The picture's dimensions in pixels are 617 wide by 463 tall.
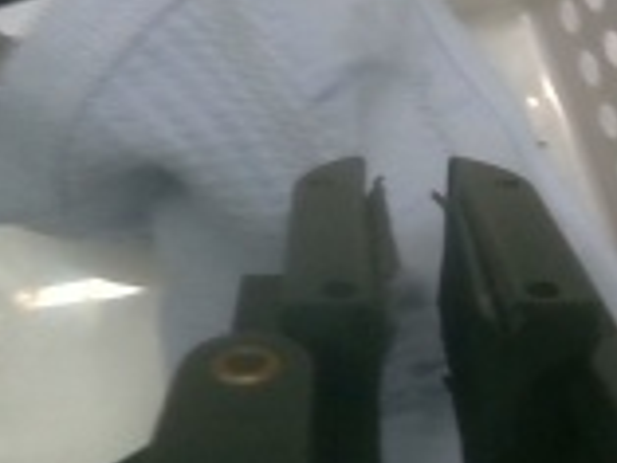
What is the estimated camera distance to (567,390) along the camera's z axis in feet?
0.249

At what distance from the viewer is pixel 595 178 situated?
0.234 metres

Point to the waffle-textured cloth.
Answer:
(218, 103)

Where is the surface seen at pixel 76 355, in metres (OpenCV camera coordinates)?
(-0.061, 0.033, 0.230)

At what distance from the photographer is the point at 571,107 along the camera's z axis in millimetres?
235

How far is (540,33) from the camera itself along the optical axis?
0.782ft

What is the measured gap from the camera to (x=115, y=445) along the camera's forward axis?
228mm

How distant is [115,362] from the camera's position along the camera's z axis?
23.0 centimetres

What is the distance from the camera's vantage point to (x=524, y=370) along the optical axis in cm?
7.5

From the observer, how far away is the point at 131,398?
0.752ft

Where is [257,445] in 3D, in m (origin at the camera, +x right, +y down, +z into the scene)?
(-0.004, 0.015, 0.062)
